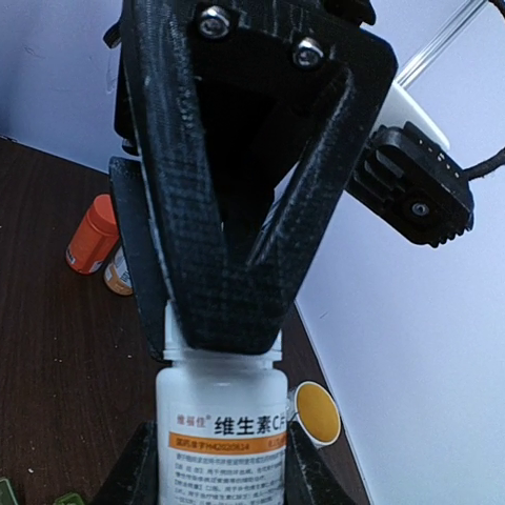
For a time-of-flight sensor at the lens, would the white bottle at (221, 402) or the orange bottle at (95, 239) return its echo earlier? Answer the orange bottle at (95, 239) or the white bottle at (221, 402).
The white bottle.
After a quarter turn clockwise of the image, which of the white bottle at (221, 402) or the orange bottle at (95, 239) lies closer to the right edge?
The orange bottle.
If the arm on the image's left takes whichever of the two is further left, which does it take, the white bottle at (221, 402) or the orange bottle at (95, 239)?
The orange bottle.
